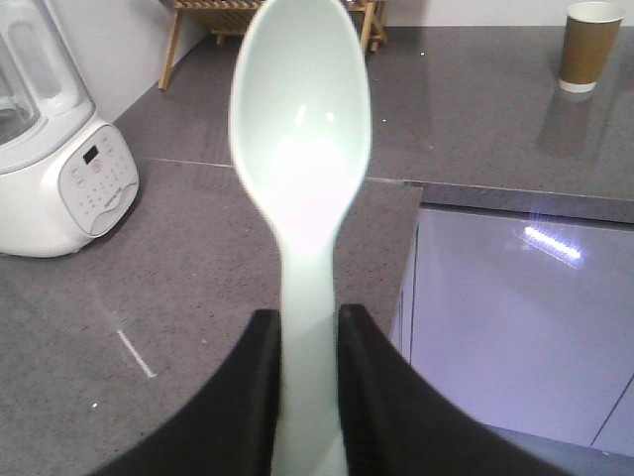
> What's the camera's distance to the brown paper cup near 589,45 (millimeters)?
795 millimetres.
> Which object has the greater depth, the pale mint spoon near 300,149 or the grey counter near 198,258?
The grey counter.
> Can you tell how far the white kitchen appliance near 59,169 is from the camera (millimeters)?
610 millimetres.
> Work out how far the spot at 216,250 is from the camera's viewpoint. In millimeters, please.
676 millimetres.
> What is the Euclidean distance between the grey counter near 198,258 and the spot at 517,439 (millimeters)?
995 millimetres.
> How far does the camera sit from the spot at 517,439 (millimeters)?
1216 millimetres.
